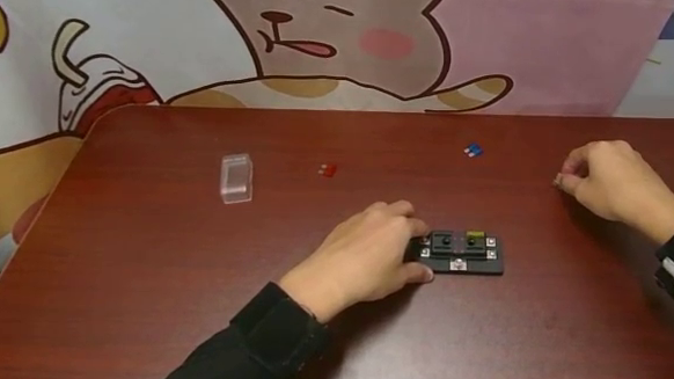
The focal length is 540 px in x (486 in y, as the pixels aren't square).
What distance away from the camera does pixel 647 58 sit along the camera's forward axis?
1.915 ft

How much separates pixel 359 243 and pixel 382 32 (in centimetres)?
27.1

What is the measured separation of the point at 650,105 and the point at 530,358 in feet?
1.335

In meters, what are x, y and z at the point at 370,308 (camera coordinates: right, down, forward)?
(0.038, 0.136, 0.600)

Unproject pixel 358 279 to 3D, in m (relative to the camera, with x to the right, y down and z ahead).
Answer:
(0.020, 0.085, 0.496)

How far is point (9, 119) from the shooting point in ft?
2.103

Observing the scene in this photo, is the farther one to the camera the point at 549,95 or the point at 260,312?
the point at 549,95

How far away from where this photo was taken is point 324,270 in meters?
0.496

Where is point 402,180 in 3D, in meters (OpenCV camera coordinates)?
(0.084, -0.013, 0.684)

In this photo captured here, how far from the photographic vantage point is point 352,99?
738mm

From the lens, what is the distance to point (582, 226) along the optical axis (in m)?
0.622

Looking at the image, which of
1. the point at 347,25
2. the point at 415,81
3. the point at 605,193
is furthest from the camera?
the point at 415,81

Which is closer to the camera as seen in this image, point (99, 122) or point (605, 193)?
point (605, 193)

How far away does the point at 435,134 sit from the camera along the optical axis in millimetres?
730

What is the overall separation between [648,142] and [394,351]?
460mm

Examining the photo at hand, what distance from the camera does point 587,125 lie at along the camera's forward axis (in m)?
0.729

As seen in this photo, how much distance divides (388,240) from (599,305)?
251 mm

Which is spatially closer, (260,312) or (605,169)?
(260,312)

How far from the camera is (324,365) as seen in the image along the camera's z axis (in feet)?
1.892

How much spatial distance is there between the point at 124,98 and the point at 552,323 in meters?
0.648

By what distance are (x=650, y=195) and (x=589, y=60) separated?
0.681ft

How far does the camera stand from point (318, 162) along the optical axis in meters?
0.718

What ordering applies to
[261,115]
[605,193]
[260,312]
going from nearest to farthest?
[260,312] → [605,193] → [261,115]
